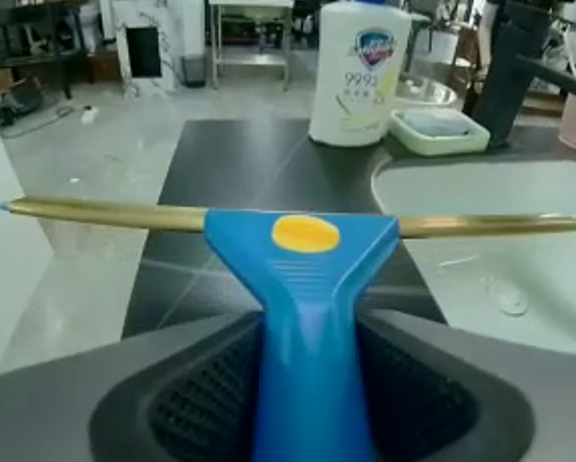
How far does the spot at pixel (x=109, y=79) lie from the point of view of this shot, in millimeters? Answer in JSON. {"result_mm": 2809}
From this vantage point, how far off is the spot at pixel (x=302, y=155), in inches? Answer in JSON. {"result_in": 12.8}
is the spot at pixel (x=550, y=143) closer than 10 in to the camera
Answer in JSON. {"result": false}
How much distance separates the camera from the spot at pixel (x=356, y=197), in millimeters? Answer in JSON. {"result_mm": 280}
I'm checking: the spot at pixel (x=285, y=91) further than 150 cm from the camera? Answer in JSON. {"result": true}
